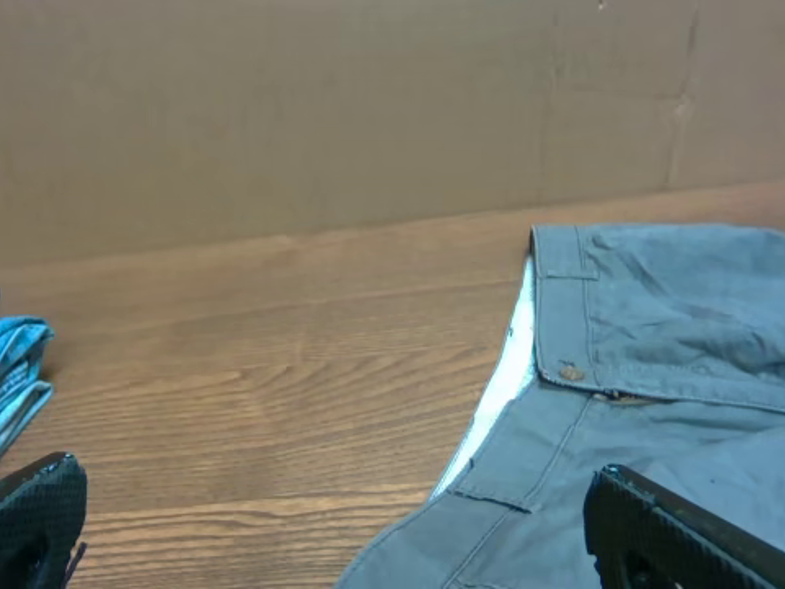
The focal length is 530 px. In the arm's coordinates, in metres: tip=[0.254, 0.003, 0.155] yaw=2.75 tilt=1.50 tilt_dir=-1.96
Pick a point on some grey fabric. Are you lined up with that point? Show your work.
Grey fabric: pixel (700, 316)
Spot straight below the gripper: below the picture
Error right in the picture: about 0.255 m
Error up in the picture: about 0.269 m
Picture right, in the arm's axes = (cos(yaw), sin(yaw)) = (cos(2.75), sin(2.75)) = (-0.924, 0.382)
Picture up, in the arm's axes = (-sin(yaw), cos(yaw)) = (-0.382, -0.924)
Move = error right * picture right + error up * picture up = 0.255 * (-0.924, 0.382) + 0.269 * (-0.382, -0.924) = (-0.338, -0.151) m
Target = tip + move = (0.254, 0.003) + (-0.338, -0.151) = (-0.084, -0.148) m
Distance to move = sqrt((-0.338)^2 + (-0.151)^2) = 0.370 m
Lined up (within 0.02 m)? 0.370 >= 0.02, so no
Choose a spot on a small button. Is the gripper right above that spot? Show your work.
Small button: pixel (569, 373)
Spot straight below the gripper: below the picture
Error right in the picture: about 0.140 m
Error up in the picture: about 0.218 m
Picture right, in the arm's axes = (cos(yaw), sin(yaw)) = (cos(2.75), sin(2.75)) = (-0.924, 0.382)
Picture up, in the arm's axes = (-sin(yaw), cos(yaw)) = (-0.382, -0.924)
Move = error right * picture right + error up * picture up = 0.140 * (-0.924, 0.382) + 0.218 * (-0.382, -0.924) = (-0.213, -0.148) m
Target = tip + move = (0.254, 0.003) + (-0.213, -0.148) = (0.041, -0.145) m
Distance to move = sqrt((-0.213)^2 + (-0.148)^2) = 0.259 m
Lined up (within 0.02 m)? 0.259 >= 0.02, so no
